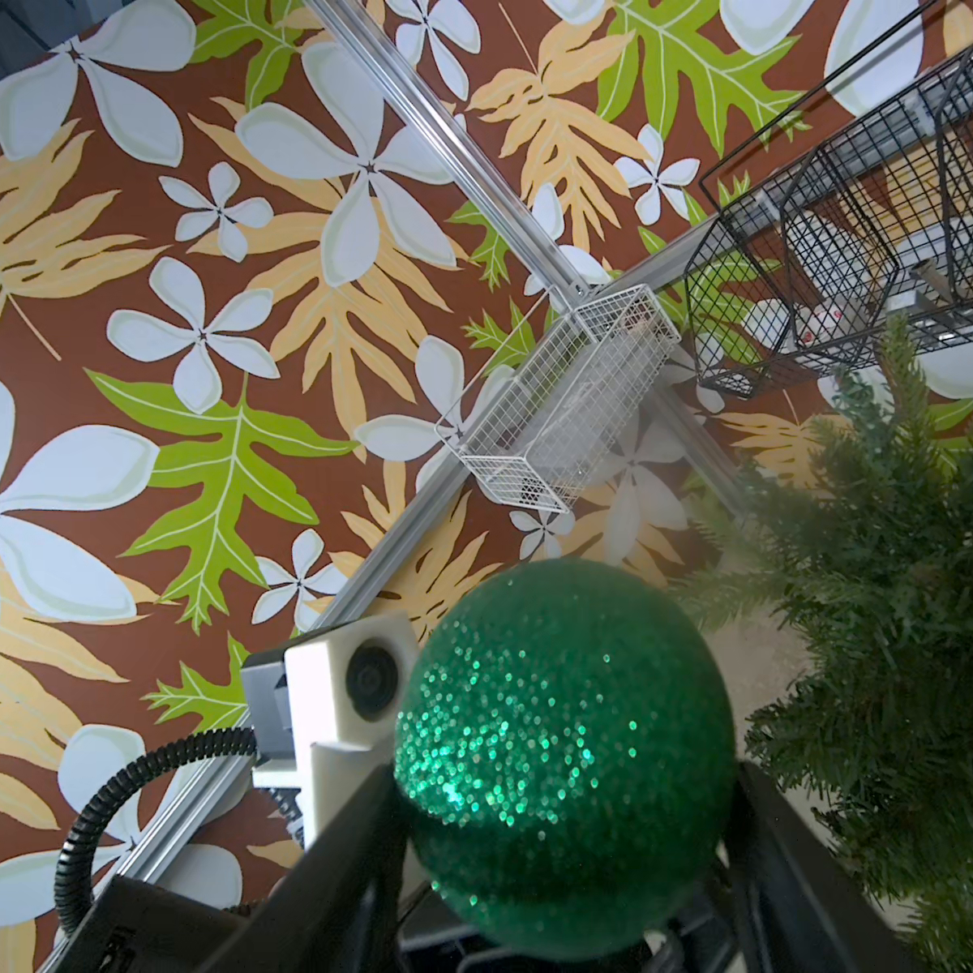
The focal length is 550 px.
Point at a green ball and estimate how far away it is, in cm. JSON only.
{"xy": [566, 744], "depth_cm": 7.8}
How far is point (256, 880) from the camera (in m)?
0.084
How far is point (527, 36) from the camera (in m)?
0.540
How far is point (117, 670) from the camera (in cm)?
51.6
